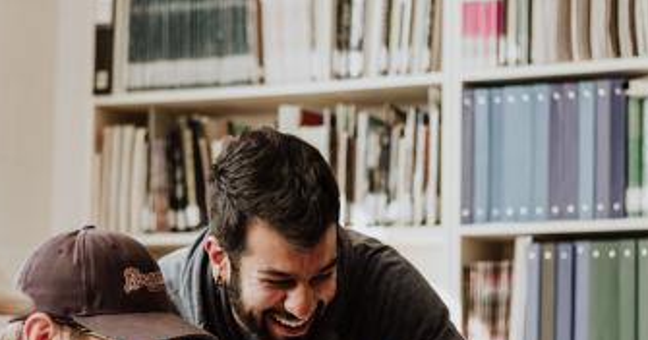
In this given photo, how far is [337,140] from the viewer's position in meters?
4.29

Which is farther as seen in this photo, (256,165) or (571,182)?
(571,182)

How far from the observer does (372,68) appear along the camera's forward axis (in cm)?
430

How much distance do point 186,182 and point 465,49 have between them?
2.74ft

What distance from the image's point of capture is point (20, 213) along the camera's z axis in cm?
452

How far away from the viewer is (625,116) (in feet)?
13.2

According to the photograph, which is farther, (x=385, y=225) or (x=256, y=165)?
(x=385, y=225)

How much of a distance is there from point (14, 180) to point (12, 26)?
0.42 m

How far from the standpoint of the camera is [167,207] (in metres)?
4.45

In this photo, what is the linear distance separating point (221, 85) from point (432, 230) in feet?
2.37

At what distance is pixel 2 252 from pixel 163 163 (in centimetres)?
49

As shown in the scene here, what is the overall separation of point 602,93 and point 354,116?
650mm

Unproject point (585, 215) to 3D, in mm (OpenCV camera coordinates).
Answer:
(623, 109, 4015)

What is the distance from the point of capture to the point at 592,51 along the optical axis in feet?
13.4

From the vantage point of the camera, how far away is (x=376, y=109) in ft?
14.4

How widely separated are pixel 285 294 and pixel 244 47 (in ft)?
6.35

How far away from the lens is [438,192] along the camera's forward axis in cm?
420

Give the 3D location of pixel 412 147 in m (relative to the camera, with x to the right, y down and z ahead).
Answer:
(0.22, -0.06, 4.24)

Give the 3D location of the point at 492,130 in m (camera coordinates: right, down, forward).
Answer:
(0.41, -0.10, 4.12)

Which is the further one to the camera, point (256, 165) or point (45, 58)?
point (45, 58)

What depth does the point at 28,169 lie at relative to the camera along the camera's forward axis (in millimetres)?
4568
